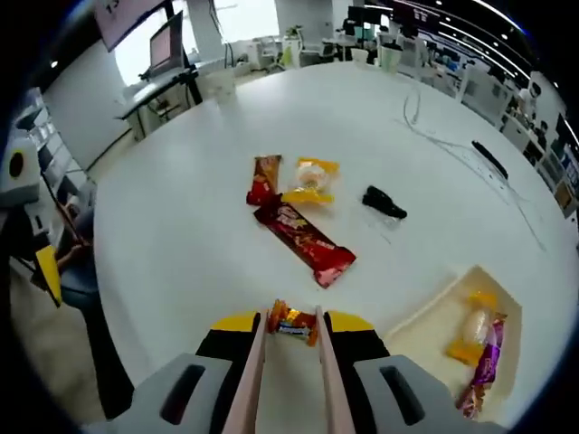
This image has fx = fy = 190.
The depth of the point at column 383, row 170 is 218 millimetres.
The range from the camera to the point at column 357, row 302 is 142 millimetres.
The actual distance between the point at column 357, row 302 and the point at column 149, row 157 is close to 428 millimetres.
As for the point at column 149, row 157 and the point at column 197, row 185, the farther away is the point at column 149, row 157.
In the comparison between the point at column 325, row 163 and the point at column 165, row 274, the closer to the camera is the point at column 165, row 274.
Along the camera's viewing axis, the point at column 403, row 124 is 285 millimetres out.
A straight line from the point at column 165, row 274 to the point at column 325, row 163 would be 217 millimetres long.
